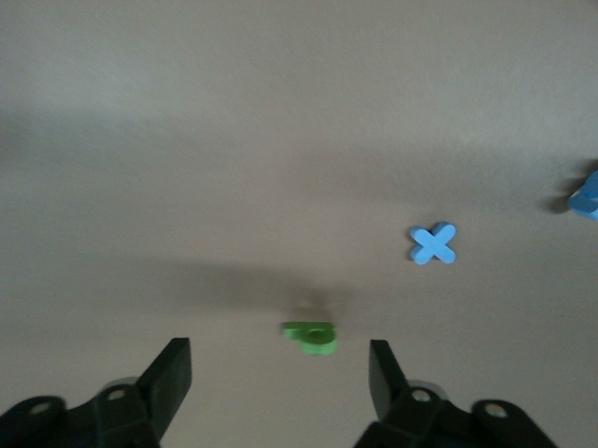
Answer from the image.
From the image, the width of the green letter at (311,336) is estimated at 0.021 m.
The depth of the green letter at (311,336) is 0.224 m.
